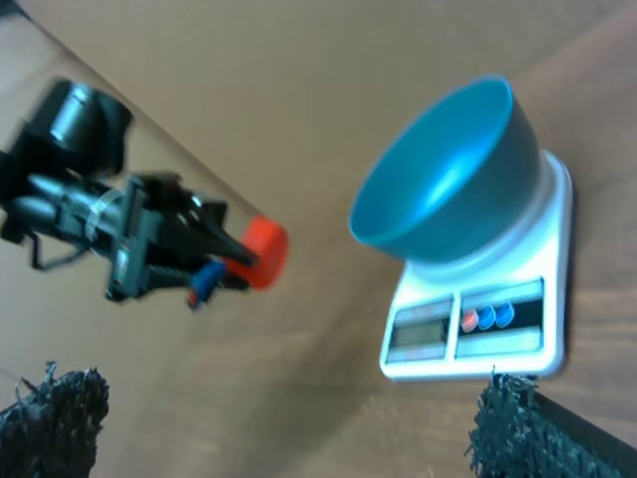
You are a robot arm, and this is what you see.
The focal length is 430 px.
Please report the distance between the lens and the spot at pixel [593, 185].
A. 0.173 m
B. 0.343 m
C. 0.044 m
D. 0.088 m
B. 0.343 m
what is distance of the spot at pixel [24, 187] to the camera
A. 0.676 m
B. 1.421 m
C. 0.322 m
C. 0.322 m
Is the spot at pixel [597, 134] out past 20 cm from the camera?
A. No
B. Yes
B. Yes
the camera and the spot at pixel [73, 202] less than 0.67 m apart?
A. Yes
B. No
A. Yes
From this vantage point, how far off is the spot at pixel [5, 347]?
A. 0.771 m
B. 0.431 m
A. 0.771 m
